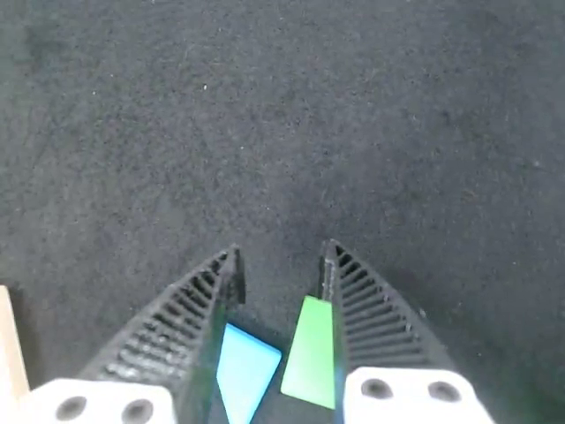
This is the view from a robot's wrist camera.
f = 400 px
**Question:** How far is the surface at <230, 270> from where the picture was taken? A rough figure will do.
**Answer:** 12 cm

**Question:** How far is the surface at <161, 304> from where the picture was taken? A rough figure will do.
**Answer:** 10 cm

**Question:** How far is the surface at <260, 41> from where the picture was taken? A rough figure will do.
**Answer:** 17 cm

**Question:** How far is the surface at <558, 26> from where the picture was taken? A rough figure will do.
**Answer:** 16 cm

**Question:** How far is the surface at <305, 208> from where the picture was taken? A rough figure will do.
**Answer:** 16 cm

**Question:** How far is the surface at <546, 167> from where the picture was taken? A rough figure will do.
**Answer:** 16 cm

**Question:** Give me the depth of the surface at <473, 370>. A rough figure will do.
**Answer:** 15 cm

**Question:** Between the surface at <546, 167> and the surface at <260, 41>, what's the distance? A rough figure will do.
**Answer:** 13 cm

